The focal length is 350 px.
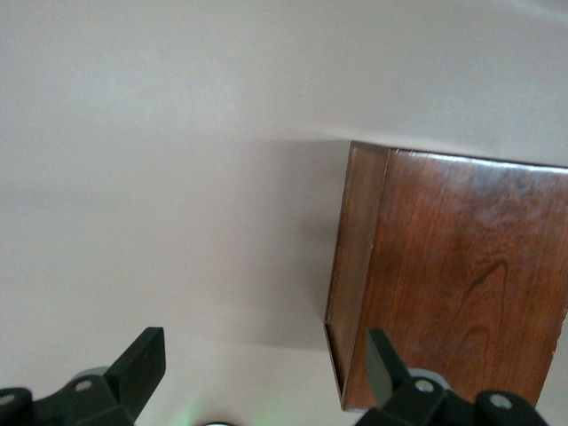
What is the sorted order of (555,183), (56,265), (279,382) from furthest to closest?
(279,382) → (56,265) → (555,183)

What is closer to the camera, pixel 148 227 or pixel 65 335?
pixel 148 227

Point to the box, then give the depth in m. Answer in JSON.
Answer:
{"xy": [461, 285], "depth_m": 0.409}

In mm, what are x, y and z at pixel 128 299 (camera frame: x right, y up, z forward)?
(-296, -154, 639)

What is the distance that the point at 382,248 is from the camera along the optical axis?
0.396m

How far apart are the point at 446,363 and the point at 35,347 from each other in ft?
2.390

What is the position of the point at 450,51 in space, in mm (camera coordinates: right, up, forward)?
(260, 262, 542)

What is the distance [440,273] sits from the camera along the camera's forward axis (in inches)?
15.95

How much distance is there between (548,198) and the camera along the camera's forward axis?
15.13 inches

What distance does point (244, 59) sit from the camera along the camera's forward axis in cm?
54.1

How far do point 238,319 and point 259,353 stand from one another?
8.4 centimetres

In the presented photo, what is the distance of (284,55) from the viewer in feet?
1.772

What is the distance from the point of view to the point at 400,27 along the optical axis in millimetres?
532

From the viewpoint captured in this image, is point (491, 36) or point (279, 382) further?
point (279, 382)

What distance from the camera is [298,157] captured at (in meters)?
0.579

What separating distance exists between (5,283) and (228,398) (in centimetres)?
47.3

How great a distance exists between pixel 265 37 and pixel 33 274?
1.921 feet

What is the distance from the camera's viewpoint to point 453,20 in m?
0.531
